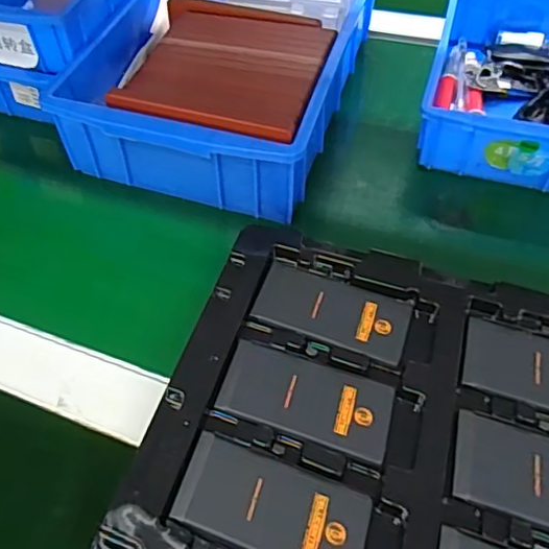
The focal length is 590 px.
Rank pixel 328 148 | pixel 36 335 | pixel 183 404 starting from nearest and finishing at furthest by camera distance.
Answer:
pixel 183 404
pixel 36 335
pixel 328 148

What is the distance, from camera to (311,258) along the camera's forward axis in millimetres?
398

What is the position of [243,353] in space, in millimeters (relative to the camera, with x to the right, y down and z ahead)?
(-20, 44, 358)

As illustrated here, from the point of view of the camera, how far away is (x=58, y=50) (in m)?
0.45

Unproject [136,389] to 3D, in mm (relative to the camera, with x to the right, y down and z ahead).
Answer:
(-83, 66, 357)

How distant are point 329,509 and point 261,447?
0.04 m

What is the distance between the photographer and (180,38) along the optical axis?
0.47m

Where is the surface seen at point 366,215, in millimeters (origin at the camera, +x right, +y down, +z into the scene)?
(68, -47, 460)

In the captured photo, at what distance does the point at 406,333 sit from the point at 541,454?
0.09 metres

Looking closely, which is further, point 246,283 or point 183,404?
point 246,283

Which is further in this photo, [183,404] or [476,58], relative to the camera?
[476,58]

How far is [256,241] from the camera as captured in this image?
403mm

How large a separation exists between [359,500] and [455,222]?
225 millimetres

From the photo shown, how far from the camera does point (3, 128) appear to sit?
0.55 meters

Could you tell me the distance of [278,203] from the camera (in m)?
0.43

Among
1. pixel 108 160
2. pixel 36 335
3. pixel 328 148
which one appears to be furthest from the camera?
pixel 328 148

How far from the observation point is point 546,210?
46.9 centimetres

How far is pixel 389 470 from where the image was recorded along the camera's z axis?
1.060ft

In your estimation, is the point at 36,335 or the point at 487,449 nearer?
the point at 487,449

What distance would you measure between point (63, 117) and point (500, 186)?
1.124 feet

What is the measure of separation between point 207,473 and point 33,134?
389 mm

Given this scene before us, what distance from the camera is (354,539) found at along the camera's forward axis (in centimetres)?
30.5

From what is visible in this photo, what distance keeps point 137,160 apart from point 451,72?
292mm
